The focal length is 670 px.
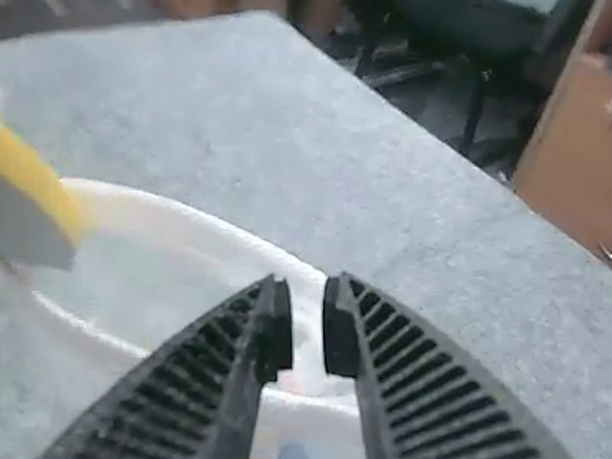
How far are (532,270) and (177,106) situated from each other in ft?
1.012

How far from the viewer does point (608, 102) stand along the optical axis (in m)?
1.094

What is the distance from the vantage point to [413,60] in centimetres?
202.1

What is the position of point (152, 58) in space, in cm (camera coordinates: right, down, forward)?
(-13.7, -15.2, 60.5)

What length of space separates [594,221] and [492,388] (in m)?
1.196

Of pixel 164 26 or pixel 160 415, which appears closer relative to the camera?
pixel 160 415

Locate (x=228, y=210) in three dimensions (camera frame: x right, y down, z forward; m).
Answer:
(-0.054, -0.013, 0.478)

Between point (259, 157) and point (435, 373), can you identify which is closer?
point (435, 373)

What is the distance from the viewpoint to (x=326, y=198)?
1.664ft

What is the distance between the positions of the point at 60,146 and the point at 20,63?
0.114m

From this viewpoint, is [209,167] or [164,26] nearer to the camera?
[209,167]

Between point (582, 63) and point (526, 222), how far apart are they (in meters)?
0.703

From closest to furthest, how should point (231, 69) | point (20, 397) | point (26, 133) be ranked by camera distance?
point (20, 397), point (26, 133), point (231, 69)

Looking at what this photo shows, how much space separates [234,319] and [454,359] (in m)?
0.037

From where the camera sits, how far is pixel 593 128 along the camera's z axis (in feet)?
3.694

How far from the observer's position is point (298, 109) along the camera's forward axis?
0.589m

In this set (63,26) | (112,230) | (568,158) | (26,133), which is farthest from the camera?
(63,26)

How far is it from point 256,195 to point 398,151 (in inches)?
5.63

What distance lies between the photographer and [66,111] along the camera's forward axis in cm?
52.7

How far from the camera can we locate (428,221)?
0.510 m

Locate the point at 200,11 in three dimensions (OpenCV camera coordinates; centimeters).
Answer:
(-30.0, -61.8, 190.4)

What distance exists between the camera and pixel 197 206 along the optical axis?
476mm

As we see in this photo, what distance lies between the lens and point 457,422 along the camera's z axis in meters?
0.092
